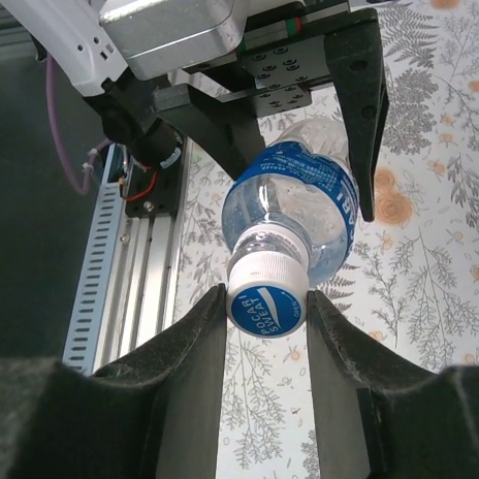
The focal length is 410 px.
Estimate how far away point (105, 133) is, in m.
0.475
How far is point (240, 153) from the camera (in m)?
0.226
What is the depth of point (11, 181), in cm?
59.9
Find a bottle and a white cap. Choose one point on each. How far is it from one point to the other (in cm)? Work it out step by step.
Bottle: at (289, 211), depth ≈ 17.4 cm
White cap: at (268, 283), depth ≈ 13.7 cm
Gap in the image plane ≈ 2.9 cm
Depth gap = 17.4 - 13.7 = 3.7 cm
Total distance = √(gap in the image plane² + depth gap²) = √(2.9² + 3.7²) = 4.7 cm
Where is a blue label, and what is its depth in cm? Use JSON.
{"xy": [264, 310], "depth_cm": 12.0}
